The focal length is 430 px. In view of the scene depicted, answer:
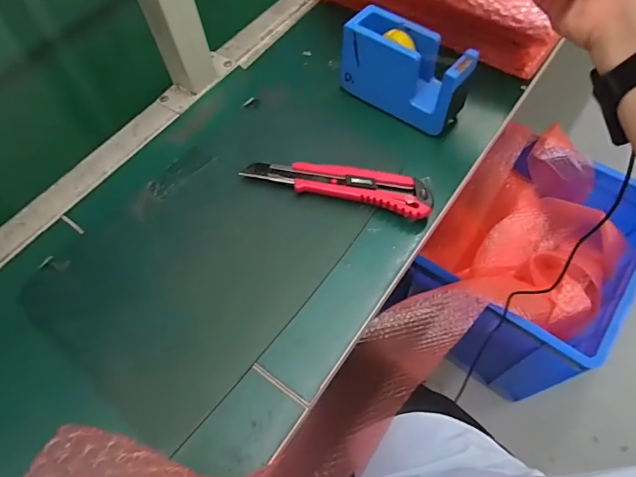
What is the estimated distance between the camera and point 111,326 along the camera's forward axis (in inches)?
14.68

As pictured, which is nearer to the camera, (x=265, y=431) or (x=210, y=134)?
(x=265, y=431)

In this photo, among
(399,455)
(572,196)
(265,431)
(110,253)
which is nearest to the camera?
(265,431)

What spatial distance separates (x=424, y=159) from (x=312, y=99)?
143 millimetres

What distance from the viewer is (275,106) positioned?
48.5cm

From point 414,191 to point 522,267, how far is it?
0.542 meters

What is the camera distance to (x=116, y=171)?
0.442 metres

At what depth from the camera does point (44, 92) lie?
0.765m

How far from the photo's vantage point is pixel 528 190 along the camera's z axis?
0.964m

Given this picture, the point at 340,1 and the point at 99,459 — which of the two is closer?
the point at 99,459

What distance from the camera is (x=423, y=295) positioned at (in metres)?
0.720

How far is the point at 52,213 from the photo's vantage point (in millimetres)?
426

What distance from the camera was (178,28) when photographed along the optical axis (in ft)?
1.406

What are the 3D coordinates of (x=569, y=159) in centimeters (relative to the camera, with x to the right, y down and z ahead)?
(51.9, -16.4, 89.5)

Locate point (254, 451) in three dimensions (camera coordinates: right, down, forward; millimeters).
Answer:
(-47, 157, 320)

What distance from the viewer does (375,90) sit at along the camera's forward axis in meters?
0.456

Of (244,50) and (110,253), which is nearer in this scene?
(110,253)

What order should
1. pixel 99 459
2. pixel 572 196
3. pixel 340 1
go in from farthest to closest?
1. pixel 572 196
2. pixel 340 1
3. pixel 99 459

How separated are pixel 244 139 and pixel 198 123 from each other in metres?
0.061

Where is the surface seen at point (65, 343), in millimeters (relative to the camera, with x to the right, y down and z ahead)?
(-210, 88, 361)

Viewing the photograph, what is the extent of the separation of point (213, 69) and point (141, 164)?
14.2cm

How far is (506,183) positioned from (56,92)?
911 millimetres

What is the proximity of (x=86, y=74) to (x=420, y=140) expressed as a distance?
68.6 cm
